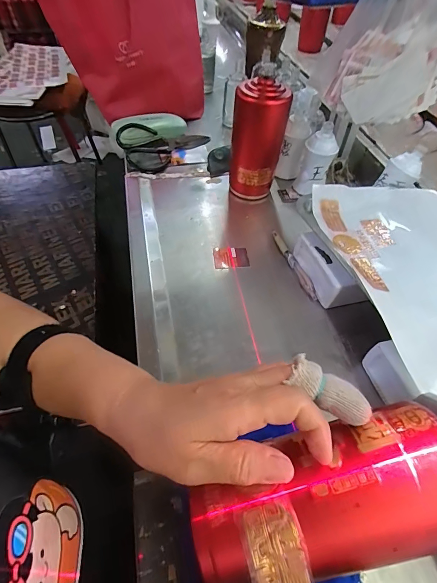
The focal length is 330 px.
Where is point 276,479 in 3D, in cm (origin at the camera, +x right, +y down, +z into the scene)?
(3.3, 10.8, 19.0)

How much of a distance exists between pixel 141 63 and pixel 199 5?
78.9 cm

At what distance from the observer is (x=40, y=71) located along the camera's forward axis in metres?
1.32

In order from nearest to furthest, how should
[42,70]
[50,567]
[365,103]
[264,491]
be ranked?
[264,491]
[50,567]
[365,103]
[42,70]

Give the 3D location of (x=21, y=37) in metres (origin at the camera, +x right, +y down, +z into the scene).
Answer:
(-1.104, -1.427, 1.857)

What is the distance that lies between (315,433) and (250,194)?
0.47 m

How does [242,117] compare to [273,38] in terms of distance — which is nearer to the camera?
[242,117]

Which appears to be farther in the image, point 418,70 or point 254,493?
point 418,70

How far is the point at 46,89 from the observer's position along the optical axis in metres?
1.23

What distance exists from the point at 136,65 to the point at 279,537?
30.40 inches

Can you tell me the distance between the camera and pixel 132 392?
0.748 ft

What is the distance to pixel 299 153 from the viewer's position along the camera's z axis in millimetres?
606

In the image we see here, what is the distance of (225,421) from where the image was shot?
0.19 m

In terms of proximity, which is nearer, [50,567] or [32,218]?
[50,567]

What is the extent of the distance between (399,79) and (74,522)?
2.025ft

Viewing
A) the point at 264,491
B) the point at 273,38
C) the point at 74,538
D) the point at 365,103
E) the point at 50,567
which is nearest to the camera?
the point at 264,491

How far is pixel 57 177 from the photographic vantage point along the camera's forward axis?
872 millimetres

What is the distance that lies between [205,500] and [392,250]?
390mm

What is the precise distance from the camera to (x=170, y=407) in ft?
0.68

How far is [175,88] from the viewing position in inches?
29.41

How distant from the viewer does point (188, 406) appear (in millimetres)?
200

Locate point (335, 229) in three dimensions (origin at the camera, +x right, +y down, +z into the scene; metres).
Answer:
(0.170, -0.089, 0.478)

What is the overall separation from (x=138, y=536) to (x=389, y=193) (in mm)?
544
